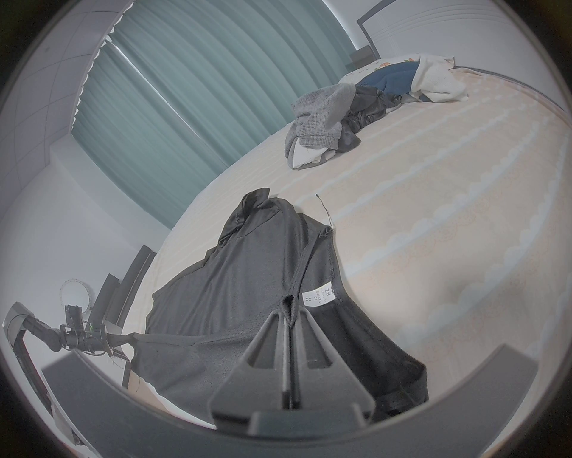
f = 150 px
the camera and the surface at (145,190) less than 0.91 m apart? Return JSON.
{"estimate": false}

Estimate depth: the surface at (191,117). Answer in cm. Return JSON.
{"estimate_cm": 114.2}

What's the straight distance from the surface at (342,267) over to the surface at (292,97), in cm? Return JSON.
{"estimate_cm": 154.4}

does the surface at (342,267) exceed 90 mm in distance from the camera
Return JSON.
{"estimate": true}

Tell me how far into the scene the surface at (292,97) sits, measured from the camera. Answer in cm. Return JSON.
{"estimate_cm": 111.8}

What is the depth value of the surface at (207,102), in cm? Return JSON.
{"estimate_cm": 106.6}

